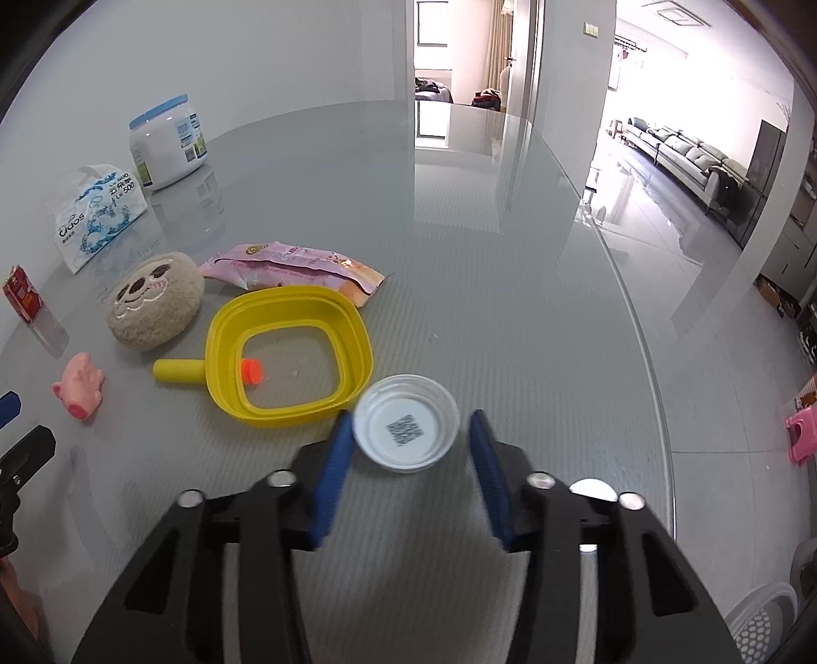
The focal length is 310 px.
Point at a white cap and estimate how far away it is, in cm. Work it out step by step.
Location: (407, 418)
Endpoints: (360, 399), (451, 445)
Apparent span = sqrt((451 - 360)^2 + (445 - 399)^2) = 102 px
Physical span: about 4.0 cm
Distance from the camera = focal length * physical span / apparent span = 310 * 4.0 / 102 = 12.2 cm
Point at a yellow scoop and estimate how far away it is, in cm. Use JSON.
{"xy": [259, 312], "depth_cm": 13.9}
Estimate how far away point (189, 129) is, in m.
0.337
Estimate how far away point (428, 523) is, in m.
0.105
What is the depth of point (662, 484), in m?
0.104
